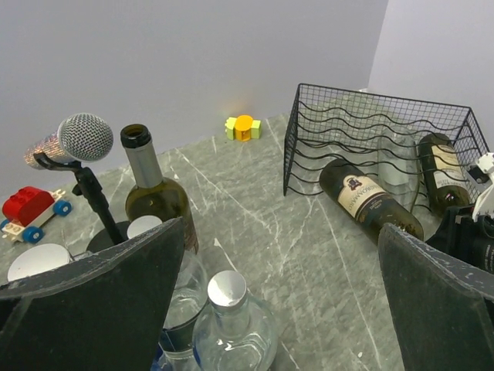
Operator: Give me the width of the silver cap at (226, 287), please. Give it in centimeters. Tell me briefly.
Robot: About 3.2 centimeters across.
Operator: Is it the dark green wine bottle at (157, 199) or the silver cap at (226, 287) that's farther from the camera? Tell me briefly.
Robot: The dark green wine bottle is more distant.
Operator: If I'm looking through this camera, how far away is the black round-based stand at (103, 239), in centimeters? Tell me briefly.
Robot: Roughly 56.1 centimeters.
Operator: Please determine how far apart the black round-based stand at (103, 239) and the dark green wine bottle at (157, 199) are. Give it in centimeters. Tell me briefly.
Robot: Best guess: 25.0 centimeters.
